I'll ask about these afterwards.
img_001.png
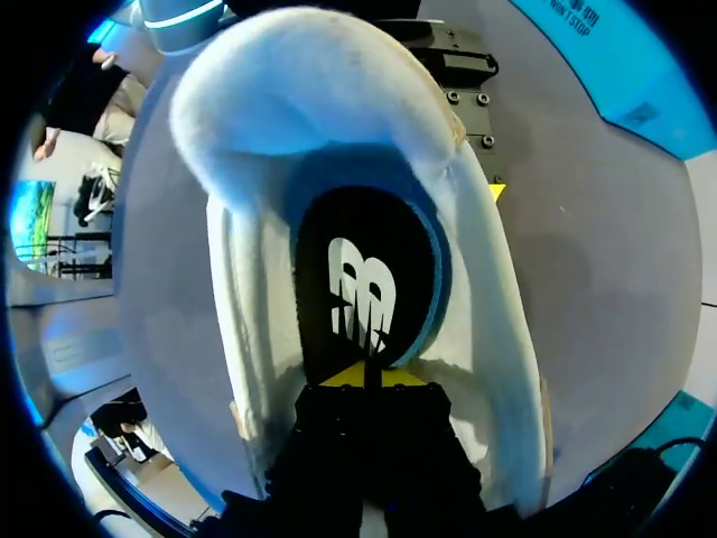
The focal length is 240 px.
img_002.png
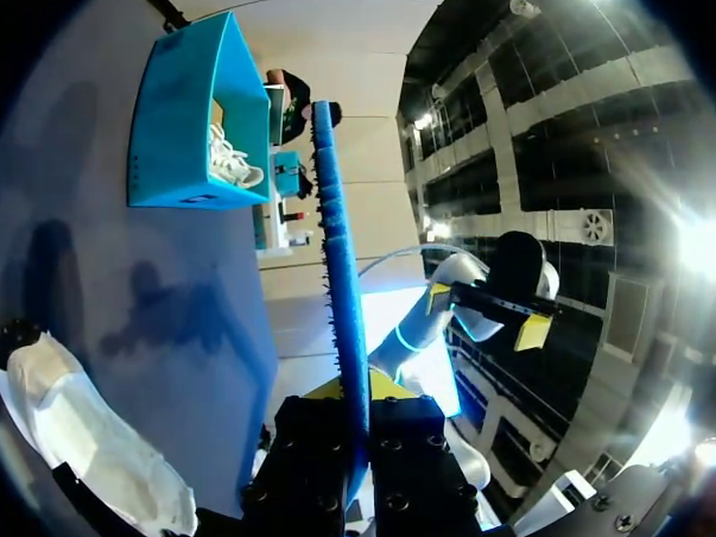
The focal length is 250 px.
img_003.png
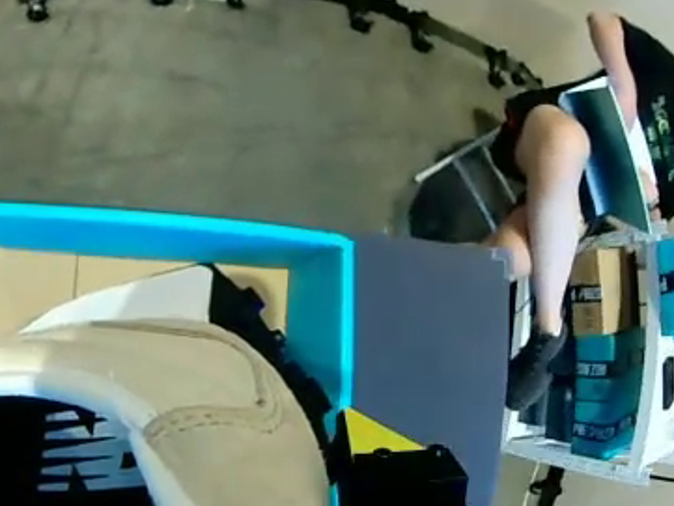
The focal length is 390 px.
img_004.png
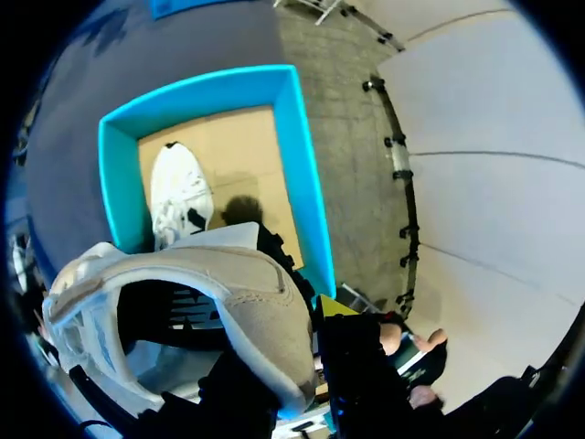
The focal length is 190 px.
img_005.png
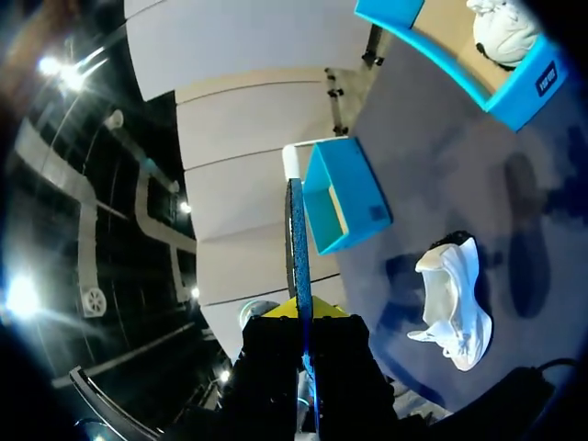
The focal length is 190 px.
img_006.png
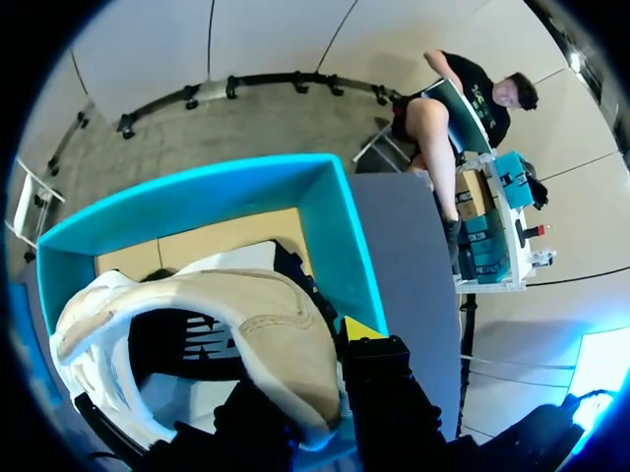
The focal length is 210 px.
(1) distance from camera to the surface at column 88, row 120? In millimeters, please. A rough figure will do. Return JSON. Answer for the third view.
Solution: {"value_mm": 1027}
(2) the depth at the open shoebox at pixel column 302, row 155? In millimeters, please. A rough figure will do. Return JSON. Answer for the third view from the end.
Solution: {"value_mm": 260}
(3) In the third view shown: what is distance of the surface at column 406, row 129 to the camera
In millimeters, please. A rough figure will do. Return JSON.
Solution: {"value_mm": 1490}
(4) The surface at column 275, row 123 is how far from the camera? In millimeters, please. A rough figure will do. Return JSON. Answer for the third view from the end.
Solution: {"value_mm": 337}
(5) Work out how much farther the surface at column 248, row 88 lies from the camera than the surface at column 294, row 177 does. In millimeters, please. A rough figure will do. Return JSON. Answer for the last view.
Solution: {"value_mm": 931}
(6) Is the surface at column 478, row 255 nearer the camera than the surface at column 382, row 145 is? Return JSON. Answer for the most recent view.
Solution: {"value": true}
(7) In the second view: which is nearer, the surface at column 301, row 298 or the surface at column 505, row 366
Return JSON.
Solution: {"value": "surface at column 301, row 298"}
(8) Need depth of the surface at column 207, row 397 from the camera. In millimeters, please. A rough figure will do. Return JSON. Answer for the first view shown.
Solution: {"value_mm": 163}
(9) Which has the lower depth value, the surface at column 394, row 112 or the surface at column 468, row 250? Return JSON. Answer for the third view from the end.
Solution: {"value": "surface at column 468, row 250"}
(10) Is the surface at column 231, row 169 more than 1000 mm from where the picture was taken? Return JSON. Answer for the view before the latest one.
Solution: {"value": true}
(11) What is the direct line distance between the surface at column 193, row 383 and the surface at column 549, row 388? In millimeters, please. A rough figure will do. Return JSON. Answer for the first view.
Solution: {"value_mm": 314}
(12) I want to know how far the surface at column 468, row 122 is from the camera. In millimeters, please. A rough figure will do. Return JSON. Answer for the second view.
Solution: {"value_mm": 4033}
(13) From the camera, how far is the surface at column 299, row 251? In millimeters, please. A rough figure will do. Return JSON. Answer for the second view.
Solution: {"value_mm": 2197}
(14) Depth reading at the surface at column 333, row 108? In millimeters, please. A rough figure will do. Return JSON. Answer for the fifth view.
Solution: {"value_mm": 2011}
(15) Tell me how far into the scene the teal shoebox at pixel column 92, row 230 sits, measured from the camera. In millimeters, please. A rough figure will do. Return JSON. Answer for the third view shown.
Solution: {"value_mm": 234}
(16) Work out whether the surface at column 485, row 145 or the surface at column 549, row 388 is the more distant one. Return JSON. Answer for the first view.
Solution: {"value": "surface at column 549, row 388"}
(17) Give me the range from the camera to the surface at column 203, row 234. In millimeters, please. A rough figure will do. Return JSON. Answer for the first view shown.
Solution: {"value_mm": 153}
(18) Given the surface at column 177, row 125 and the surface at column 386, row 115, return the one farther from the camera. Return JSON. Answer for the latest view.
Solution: {"value": "surface at column 386, row 115"}
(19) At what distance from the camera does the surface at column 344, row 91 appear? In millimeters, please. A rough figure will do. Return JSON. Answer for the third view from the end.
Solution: {"value_mm": 1166}
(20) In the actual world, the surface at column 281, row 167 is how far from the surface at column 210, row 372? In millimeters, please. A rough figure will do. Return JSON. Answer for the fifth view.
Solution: {"value_mm": 6669}
